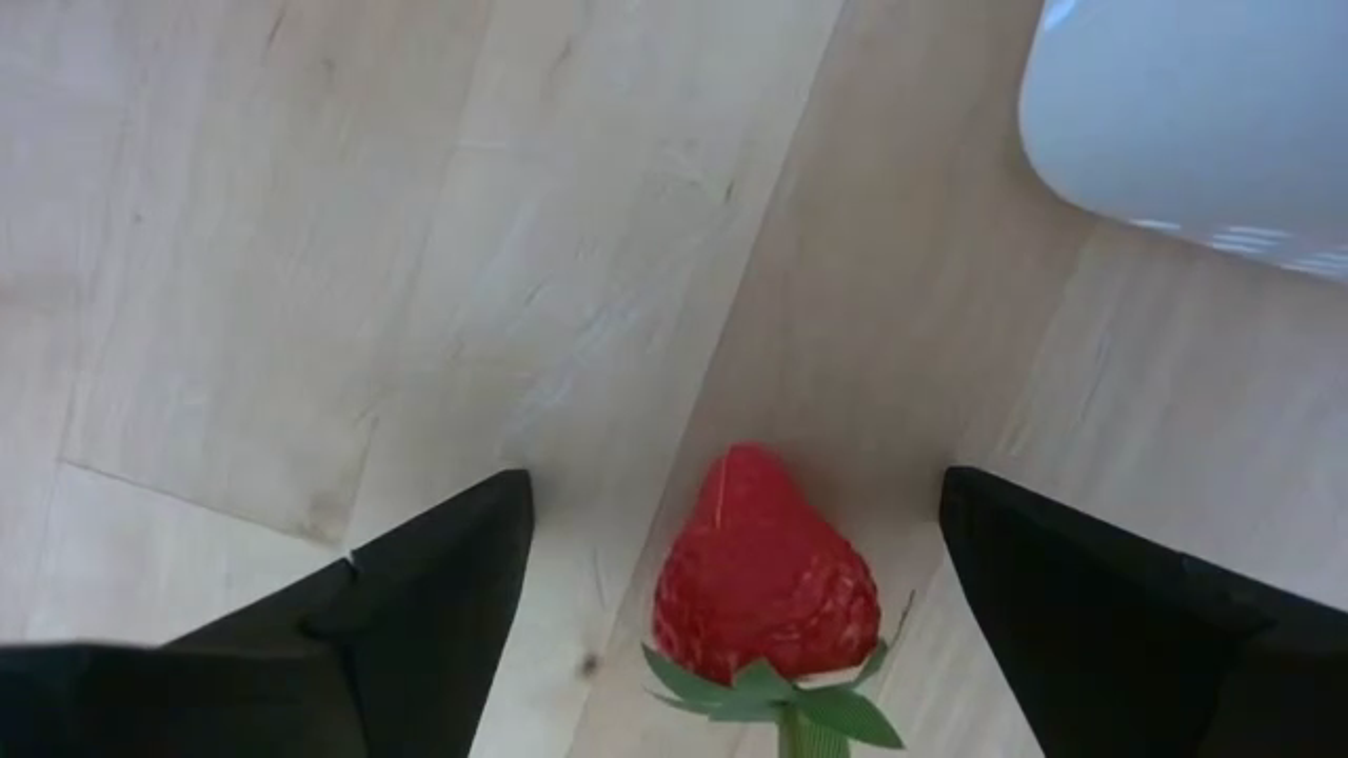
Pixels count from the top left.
Q: camera frame is x right, y down, z forward. where is the green leaf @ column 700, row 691, in millimeters?
A: (3, 39, 87)
